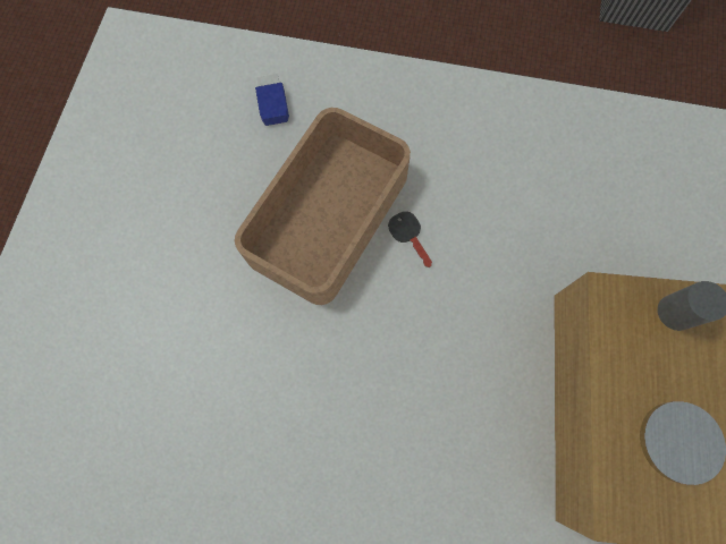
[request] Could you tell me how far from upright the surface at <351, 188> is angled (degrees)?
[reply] Roughly 90°.
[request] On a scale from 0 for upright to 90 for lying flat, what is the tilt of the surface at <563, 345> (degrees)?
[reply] Roughly 0°.
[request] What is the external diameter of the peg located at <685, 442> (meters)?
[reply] Roughly 0.05 m.
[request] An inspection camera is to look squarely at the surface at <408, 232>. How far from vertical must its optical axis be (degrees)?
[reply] Roughly 1°.
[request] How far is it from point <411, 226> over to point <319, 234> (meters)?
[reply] Roughly 0.08 m.
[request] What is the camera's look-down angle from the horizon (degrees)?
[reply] Roughly 73°.
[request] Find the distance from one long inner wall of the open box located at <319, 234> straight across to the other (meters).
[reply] Roughly 0.08 m.
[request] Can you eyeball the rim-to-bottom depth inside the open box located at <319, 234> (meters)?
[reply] Roughly 0.04 m.
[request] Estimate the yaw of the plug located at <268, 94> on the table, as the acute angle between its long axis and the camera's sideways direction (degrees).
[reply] Roughly 78°.
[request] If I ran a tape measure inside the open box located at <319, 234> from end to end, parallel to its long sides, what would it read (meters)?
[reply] Roughly 0.14 m.
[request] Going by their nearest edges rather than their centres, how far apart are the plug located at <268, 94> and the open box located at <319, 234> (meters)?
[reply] Roughly 0.04 m.
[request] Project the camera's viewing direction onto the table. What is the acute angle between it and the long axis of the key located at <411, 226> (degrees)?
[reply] Roughly 27°.
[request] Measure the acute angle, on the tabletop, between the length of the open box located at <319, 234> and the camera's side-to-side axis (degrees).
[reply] Roughly 60°.
